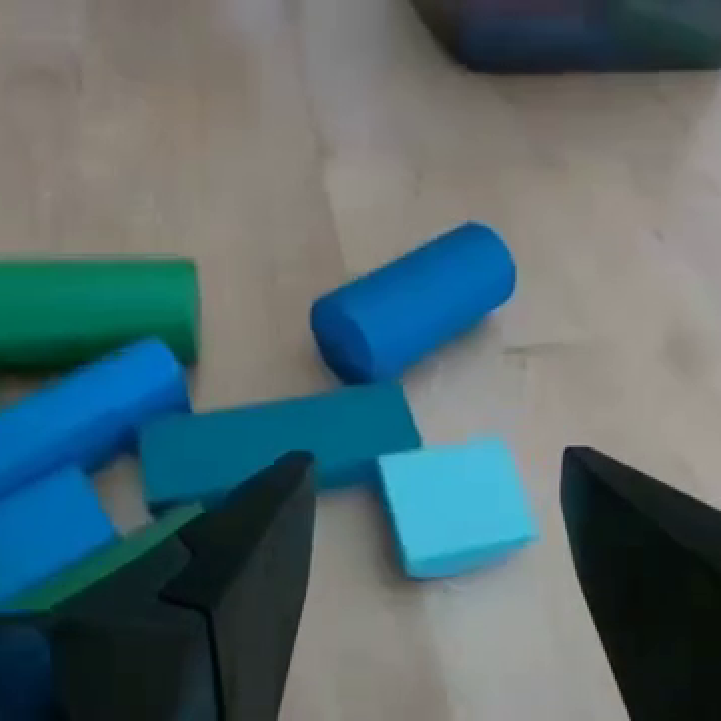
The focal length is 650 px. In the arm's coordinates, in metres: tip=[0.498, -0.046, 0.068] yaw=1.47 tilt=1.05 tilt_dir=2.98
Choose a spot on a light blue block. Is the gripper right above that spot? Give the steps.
Light blue block: pixel (461, 519)
Where the gripper would land: (388, 611)
Gap right in the image: about 0.016 m
Gap up in the image: about 0.018 m
Image right, in the arm's axes = (cos(yaw), sin(yaw)) = (cos(1.47), sin(1.47)) = (0.101, 0.995)
Image up, in the arm's axes = (-sin(yaw), cos(yaw)) = (-0.995, 0.101)
Move = gap right * image right + gap up * image up = 0.016 * (0.101, 0.995) + 0.018 * (-0.995, 0.101) = (-0.016, 0.018) m
Target = tip + move = (0.498, -0.046) + (-0.016, 0.018) = (0.482, -0.028) m
Distance to move = sqrt((-0.016)^2 + 0.018^2) = 0.024 m
Lined up (within 0.02 m)? 0.024 >= 0.02, so no
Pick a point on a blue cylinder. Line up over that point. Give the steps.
Blue cylinder: pixel (417, 301)
Where the gripper would land: (388, 611)
Gap right in the image: about 0.006 m
Gap up in the image: about 0.081 m
Image right, in the arm's axes = (cos(yaw), sin(yaw)) = (cos(1.47), sin(1.47)) = (0.101, 0.995)
Image up, in the arm's axes = (-sin(yaw), cos(yaw)) = (-0.995, 0.101)
Move = gap right * image right + gap up * image up = 0.006 * (0.101, 0.995) + 0.081 * (-0.995, 0.101) = (-0.080, 0.014) m
Target = tip + move = (0.498, -0.046) + (-0.080, 0.014) = (0.418, -0.032) m
Distance to move = sqrt((-0.080)^2 + 0.014^2) = 0.081 m
Lined up before the move (within 0.02 m)? 0.081 >= 0.02, so no
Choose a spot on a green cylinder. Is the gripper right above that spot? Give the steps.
Green cylinder: pixel (47, 313)
Where the gripper would land: (388, 611)
Gap right in the image: about -0.094 m
Gap up in the image: about 0.064 m
Image right, in the arm's axes = (cos(yaw), sin(yaw)) = (cos(1.47), sin(1.47)) = (0.101, 0.995)
Image up, in the arm's axes = (-sin(yaw), cos(yaw)) = (-0.995, 0.101)
Move = gap right * image right + gap up * image up = -0.094 * (0.101, 0.995) + 0.064 * (-0.995, 0.101) = (-0.073, -0.087) m
Target = tip + move = (0.498, -0.046) + (-0.073, -0.087) = (0.425, -0.133) m
Distance to move = sqrt((-0.073)^2 + (-0.087)^2) = 0.114 m
Lined up (within 0.02 m)? 0.114 >= 0.02, so no
